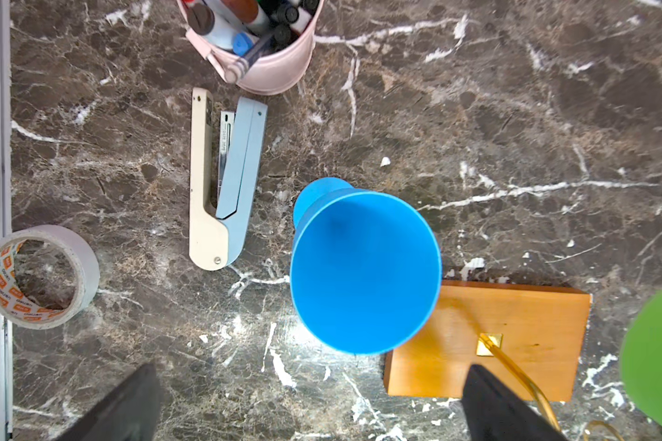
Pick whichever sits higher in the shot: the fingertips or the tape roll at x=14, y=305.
the tape roll at x=14, y=305

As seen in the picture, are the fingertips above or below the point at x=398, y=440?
above

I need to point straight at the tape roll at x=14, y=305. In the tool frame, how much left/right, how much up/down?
left by 287 millimetres; down by 132 millimetres

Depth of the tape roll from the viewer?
about 303 millimetres

